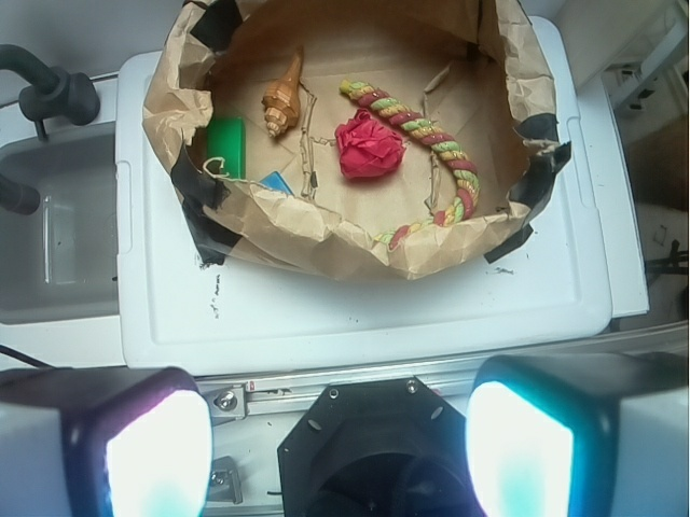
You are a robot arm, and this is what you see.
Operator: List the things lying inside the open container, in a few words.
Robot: Shell, twigs, rope, crumpled pinkish-red item, green block, blue item
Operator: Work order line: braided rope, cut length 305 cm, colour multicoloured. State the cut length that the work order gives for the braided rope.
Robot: 305 cm
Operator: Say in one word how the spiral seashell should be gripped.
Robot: Gently
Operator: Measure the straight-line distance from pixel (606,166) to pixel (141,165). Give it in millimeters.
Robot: 413 millimetres
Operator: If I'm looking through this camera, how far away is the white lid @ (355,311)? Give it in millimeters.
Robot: 292 millimetres
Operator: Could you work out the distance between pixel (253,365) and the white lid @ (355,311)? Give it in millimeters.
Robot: 94 millimetres
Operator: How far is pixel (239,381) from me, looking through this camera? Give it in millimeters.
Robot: 289 millimetres
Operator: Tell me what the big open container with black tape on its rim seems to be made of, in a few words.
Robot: Brown paper
